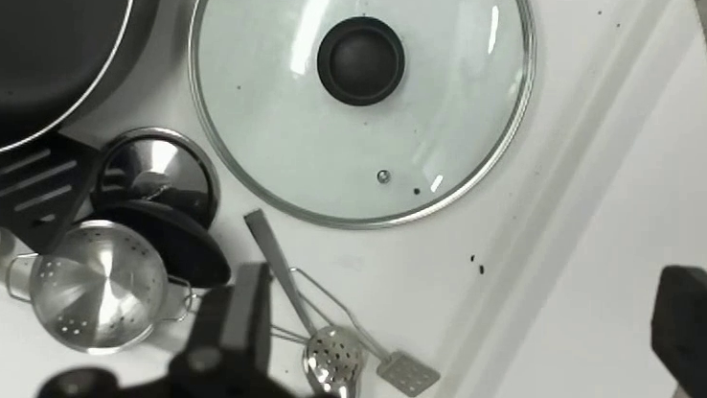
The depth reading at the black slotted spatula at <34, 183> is 0.504 meters.
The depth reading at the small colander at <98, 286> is 0.503 meters.
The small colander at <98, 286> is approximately 0.101 meters in width.
